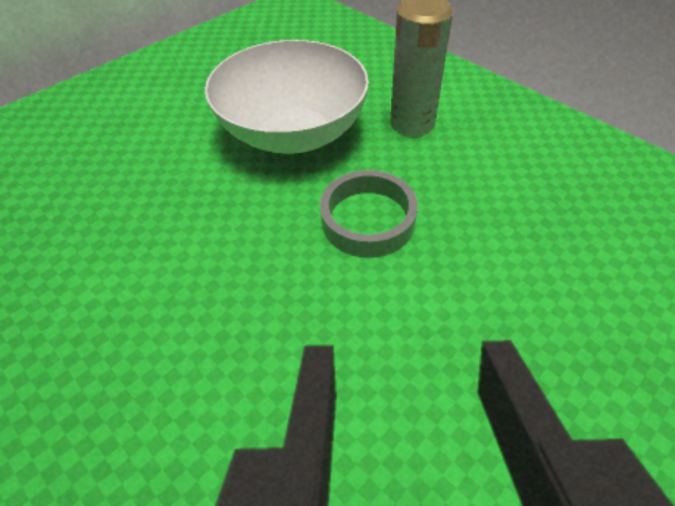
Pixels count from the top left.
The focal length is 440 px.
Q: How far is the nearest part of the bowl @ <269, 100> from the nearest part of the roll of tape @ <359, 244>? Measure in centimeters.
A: about 4.0cm
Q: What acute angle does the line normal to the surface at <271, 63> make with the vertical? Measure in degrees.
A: about 64°
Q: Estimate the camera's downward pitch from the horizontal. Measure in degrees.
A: about 52°
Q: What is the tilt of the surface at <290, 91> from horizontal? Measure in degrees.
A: about 40°
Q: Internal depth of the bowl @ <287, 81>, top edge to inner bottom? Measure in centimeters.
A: about 5.9cm
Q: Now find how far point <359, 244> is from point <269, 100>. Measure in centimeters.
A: about 24.7cm
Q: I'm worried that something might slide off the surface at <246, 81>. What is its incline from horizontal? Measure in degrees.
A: about 56°
